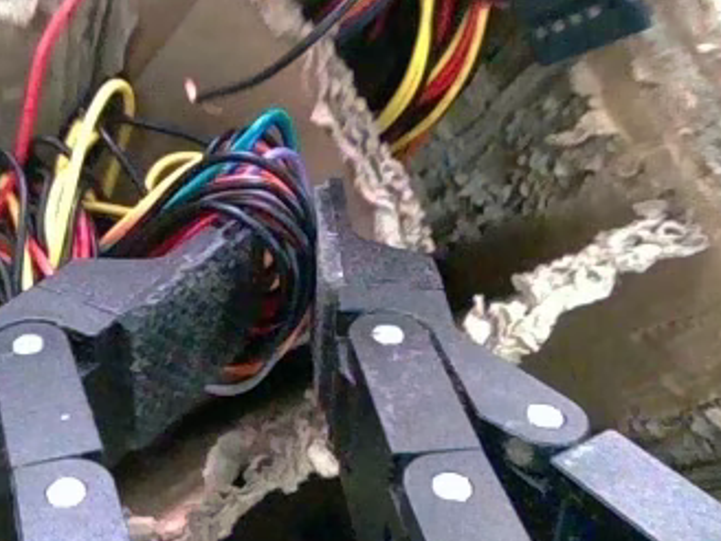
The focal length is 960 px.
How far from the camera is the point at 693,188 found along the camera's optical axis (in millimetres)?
190

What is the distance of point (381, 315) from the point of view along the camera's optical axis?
0.392 ft

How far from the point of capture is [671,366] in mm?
215

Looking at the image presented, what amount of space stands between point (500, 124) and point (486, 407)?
141mm

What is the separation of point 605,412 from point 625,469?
0.15 m

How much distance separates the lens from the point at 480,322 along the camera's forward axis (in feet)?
0.56

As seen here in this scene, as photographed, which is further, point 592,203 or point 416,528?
point 592,203

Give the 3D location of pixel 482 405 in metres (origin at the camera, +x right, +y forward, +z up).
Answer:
(0.012, 0.105, -0.014)

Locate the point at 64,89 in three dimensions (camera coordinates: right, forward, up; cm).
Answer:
(-6.4, 19.7, 3.9)

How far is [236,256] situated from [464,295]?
13.9cm

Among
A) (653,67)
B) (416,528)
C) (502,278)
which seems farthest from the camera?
(502,278)

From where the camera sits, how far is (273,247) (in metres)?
0.15

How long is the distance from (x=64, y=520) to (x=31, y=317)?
0.04 meters

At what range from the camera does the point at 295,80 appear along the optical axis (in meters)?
0.17

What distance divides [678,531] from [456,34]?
127 millimetres

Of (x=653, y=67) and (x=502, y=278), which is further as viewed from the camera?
(x=502, y=278)

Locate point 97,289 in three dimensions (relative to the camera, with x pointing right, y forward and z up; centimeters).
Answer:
(-3.5, 12.3, -0.2)

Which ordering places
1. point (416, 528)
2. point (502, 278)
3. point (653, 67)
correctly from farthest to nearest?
point (502, 278) → point (653, 67) → point (416, 528)

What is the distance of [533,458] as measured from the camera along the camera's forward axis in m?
0.10

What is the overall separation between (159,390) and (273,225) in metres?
0.03

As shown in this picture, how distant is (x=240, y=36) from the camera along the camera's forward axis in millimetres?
178

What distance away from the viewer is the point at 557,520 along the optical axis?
10.0 cm
